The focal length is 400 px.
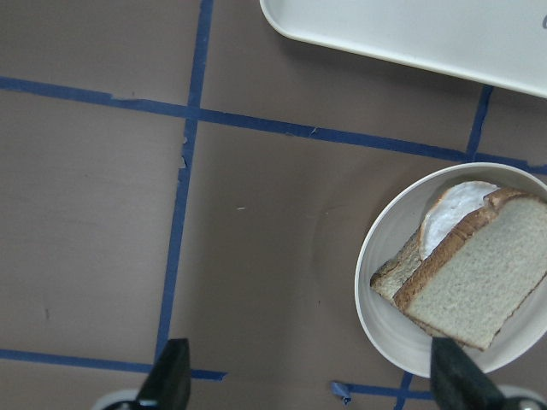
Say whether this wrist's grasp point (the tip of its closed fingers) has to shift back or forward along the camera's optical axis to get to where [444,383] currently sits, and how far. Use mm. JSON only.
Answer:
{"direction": "back", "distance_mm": 27}

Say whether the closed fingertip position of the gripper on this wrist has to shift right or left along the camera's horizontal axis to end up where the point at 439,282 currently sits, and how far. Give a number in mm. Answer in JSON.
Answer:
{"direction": "right", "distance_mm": 120}

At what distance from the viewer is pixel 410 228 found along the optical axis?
0.352 metres

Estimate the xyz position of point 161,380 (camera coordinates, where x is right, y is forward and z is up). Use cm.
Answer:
(-3.4, 11.7, -5.1)

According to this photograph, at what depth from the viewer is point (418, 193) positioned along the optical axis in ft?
1.099

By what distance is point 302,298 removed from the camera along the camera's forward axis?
369mm

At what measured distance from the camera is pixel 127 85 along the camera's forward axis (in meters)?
0.315

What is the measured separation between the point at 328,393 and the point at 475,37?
351 mm

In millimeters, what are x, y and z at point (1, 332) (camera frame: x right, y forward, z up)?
(-248, 355, -114)

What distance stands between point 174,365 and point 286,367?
28.1cm

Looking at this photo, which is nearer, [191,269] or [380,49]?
[380,49]

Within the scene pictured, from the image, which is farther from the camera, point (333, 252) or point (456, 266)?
point (333, 252)

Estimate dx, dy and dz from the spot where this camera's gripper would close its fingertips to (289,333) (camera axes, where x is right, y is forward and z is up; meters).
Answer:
(0.000, 0.216, -0.063)

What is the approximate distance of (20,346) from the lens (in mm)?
360

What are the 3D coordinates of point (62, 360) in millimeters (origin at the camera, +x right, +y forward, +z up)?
(-197, 366, -142)

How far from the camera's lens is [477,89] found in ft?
1.100

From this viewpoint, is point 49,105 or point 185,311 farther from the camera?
point 185,311

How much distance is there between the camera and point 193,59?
0.314 m

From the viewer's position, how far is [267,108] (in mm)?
327

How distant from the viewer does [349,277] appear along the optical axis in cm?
36.7

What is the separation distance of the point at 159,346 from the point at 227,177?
0.567 ft

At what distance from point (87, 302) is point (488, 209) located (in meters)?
0.347

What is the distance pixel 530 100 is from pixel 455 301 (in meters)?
0.185

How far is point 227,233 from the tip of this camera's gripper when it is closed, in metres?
0.200

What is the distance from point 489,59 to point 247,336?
32.2 centimetres
